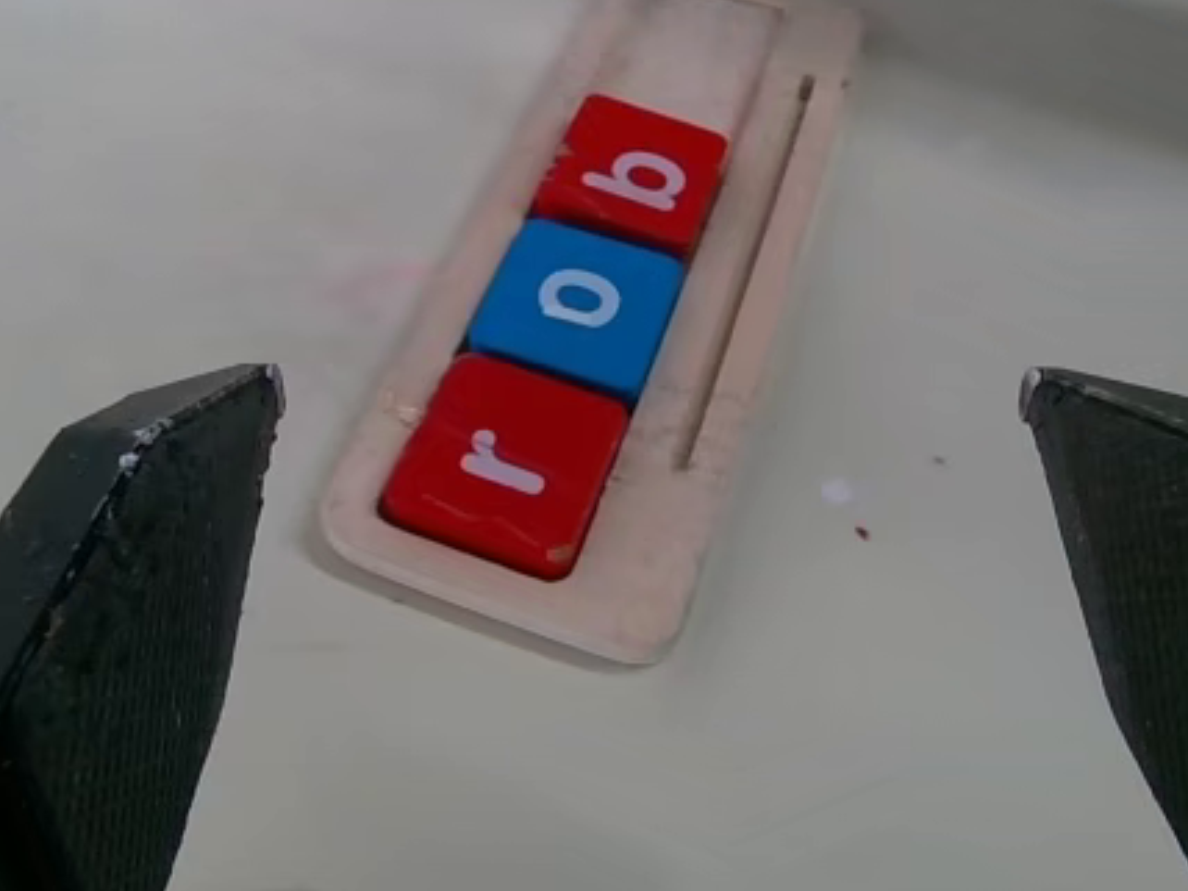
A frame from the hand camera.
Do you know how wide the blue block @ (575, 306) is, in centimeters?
3.1 cm
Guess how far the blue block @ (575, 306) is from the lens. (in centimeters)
19.2 cm
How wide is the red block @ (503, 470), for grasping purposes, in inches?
1.2 in
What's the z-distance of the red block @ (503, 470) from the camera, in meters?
0.173 m
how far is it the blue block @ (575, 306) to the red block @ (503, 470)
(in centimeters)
3.5 cm
